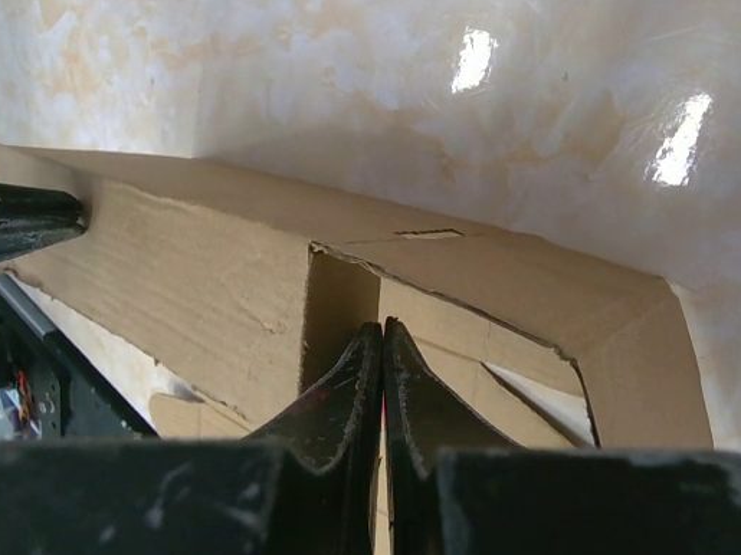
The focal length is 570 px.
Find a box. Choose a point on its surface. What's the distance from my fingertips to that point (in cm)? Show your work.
Where the fingertips would meet: pixel (384, 333), depth ≈ 14.9 cm
Box: pixel (236, 273), depth ≈ 13.2 cm
Forward = object depth - fingertip depth = 13.2 - 14.9 = -1.7 cm
Right of the fingertips ≈ -3.4 cm
Down from the fingertips ≈ -1.6 cm
Distance = √(forward² + right² + down²) = √((-1.7)² + (-3.4)² + (-1.6)²) = 4.1 cm
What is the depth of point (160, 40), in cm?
28.3
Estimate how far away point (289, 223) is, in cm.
13.2
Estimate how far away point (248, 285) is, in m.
0.13
